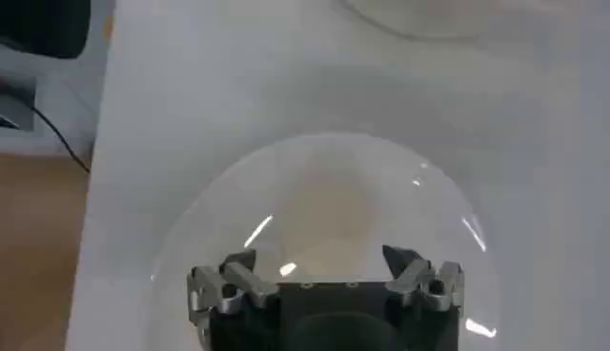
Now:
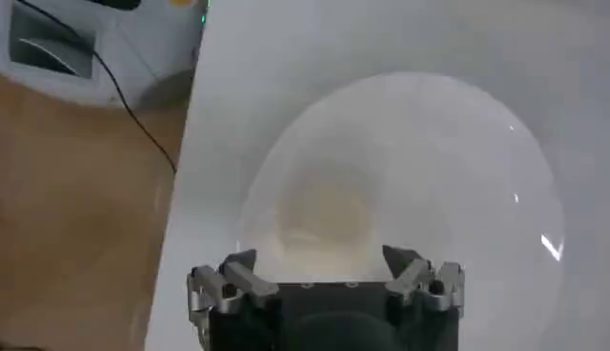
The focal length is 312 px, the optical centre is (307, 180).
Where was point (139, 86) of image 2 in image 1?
[86, 131]
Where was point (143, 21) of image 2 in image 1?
[86, 69]
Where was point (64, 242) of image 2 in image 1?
[15, 302]
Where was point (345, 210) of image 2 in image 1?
[265, 279]
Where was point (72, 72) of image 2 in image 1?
[13, 126]
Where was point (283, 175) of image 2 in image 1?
[191, 252]
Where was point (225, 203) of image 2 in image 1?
[134, 286]
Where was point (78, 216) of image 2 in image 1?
[31, 272]
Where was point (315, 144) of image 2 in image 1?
[224, 216]
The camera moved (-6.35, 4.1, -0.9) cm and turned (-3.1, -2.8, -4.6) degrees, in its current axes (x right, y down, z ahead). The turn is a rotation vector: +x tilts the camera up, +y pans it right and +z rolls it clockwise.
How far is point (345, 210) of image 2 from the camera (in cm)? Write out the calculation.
Same point in image 1: (265, 279)
Lens distortion: small
Without the rotation = (265, 279) rotated by (3.1, 2.8, 4.6) degrees = (274, 257)
Shift in x = 274 - 345 = -71 px
Pixels from centre = 274 - 307 = -33 px
Depth = (focal length * move right - pixels from centre * move ahead) / shift = (312 * (-6.35) - (-33) * (-0.9)) / (-71) = (-1981.2 - 29.7) / (-71) = -2010.9 / (-71) = 28.3 cm
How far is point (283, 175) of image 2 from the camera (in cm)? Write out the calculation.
Same point in image 1: (191, 252)
Lens distortion: small
Without the rotation = (191, 252) rotated by (3.1, 2.8, 4.6) degrees = (205, 225)
Shift in x = 205 - 283 = -78 px
Pixels from centre = 205 - 307 = -102 px
Depth = (focal length * move right - pixels from centre * move ahead) / shift = (312 * (-6.35) - (-102) * (-0.9)) / (-78) = (-1981.2 - 91.8) / (-78) = -2073 / (-78) = 26.6 cm
